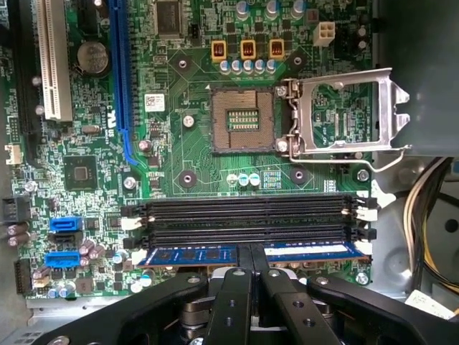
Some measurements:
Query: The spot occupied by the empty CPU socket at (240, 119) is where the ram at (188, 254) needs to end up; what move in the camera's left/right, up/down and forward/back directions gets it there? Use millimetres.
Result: Right 33 mm, then up 87 mm, then forward 9 mm.
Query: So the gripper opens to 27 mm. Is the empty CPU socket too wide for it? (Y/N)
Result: Y.
